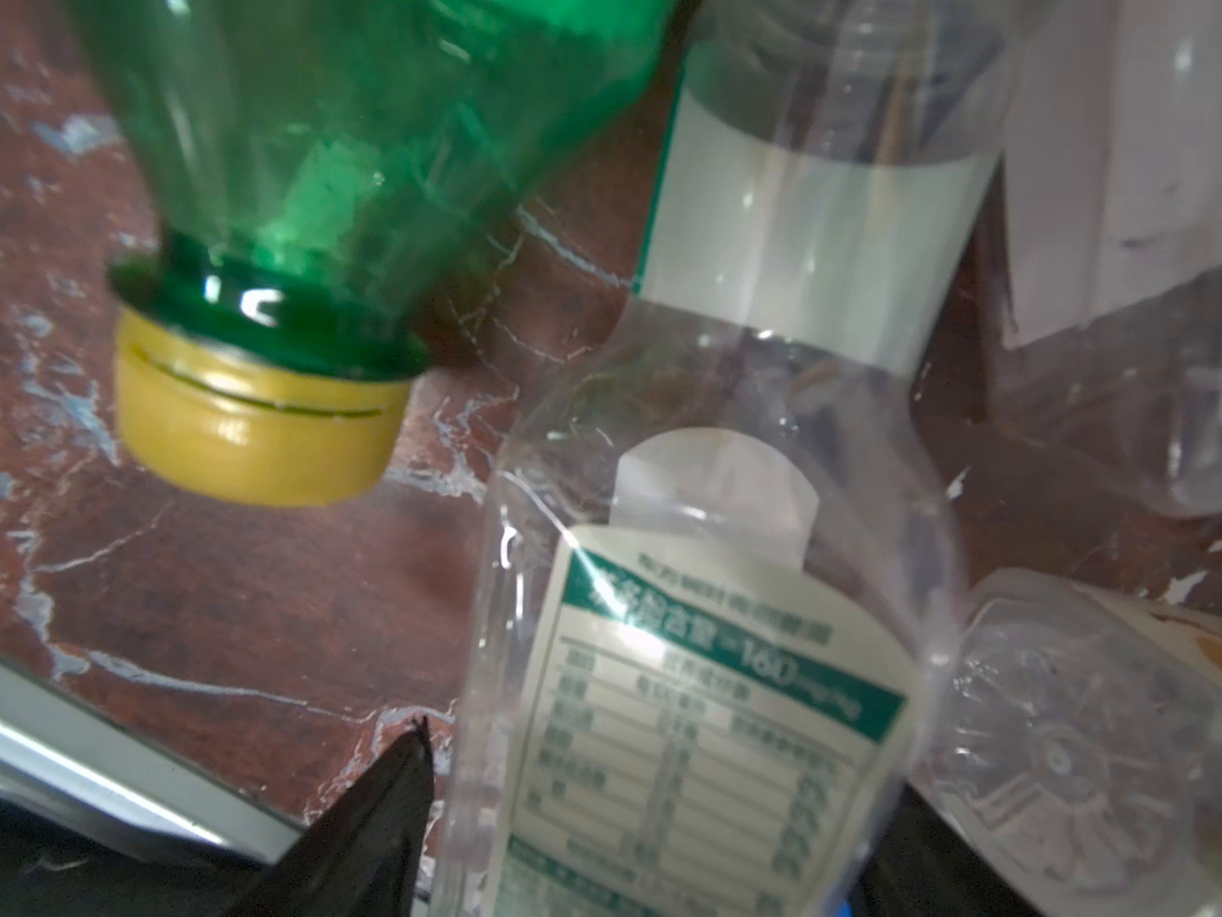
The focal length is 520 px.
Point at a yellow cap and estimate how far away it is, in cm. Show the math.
Position in the image: (258, 406)
Endpoints: (221, 500), (261, 362)
Size in the image = √((261 - 221)² + (500 - 362)²) = 144 px
Real size ≈ 1.6 cm
Depth = focal length × real size / size in the image = 520 × 1.6 / 144 = 5.8 cm
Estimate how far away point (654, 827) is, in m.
0.065
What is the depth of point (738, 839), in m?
0.063
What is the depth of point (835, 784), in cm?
6.1
